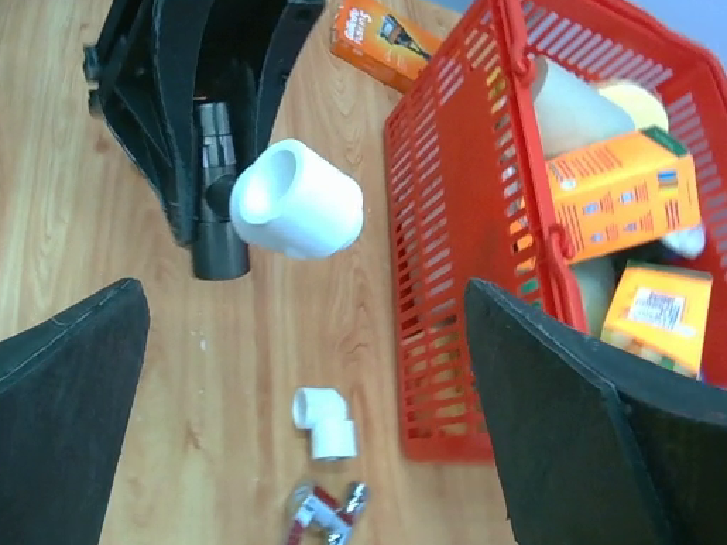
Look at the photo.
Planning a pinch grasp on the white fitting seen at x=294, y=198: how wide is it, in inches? Best guess: 1.9 in.
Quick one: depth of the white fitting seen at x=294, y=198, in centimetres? Estimated at 21.6 cm.
